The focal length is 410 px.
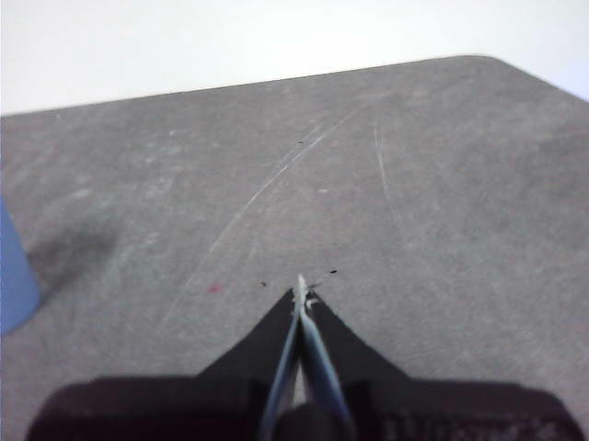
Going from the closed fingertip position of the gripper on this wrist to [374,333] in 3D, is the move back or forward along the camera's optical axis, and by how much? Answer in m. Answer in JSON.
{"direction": "forward", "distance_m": 0.126}

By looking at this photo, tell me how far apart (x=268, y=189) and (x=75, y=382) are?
0.769 ft

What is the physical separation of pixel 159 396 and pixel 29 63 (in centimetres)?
79.0

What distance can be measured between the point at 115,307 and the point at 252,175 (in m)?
0.199

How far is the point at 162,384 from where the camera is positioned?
5.6 cm

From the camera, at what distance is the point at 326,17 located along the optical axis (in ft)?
2.223

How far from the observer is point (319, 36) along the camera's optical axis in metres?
0.692

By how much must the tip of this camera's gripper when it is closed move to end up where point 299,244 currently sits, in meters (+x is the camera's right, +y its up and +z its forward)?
(-0.002, 0.005, 0.206)

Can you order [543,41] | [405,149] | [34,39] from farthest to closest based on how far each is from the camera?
[543,41] → [34,39] → [405,149]

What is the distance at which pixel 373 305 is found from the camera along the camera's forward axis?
27.9cm

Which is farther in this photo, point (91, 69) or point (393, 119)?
point (91, 69)

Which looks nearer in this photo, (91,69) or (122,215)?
(122,215)

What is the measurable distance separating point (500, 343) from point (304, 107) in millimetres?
445

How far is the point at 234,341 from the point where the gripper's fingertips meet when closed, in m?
0.148

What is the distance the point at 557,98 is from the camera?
1.773 ft

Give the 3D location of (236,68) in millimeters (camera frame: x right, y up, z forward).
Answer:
(-112, 258, 710)

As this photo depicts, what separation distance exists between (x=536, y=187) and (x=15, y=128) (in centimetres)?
71.7

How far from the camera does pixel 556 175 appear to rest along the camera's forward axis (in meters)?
0.388

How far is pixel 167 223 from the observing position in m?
0.384

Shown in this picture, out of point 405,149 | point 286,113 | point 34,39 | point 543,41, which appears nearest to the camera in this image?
point 405,149

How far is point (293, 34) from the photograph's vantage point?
68.8 cm

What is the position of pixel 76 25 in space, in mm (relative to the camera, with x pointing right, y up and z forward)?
(-348, 301, 644)

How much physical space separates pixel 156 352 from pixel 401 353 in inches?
6.00

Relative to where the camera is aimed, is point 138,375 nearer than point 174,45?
Yes

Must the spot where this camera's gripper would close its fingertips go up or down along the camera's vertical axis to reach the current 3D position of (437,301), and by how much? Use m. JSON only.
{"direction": "down", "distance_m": 0.029}

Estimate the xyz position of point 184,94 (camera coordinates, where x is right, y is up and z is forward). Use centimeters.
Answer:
(-20.1, 21.5, 71.4)

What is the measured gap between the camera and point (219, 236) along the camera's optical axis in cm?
36.0
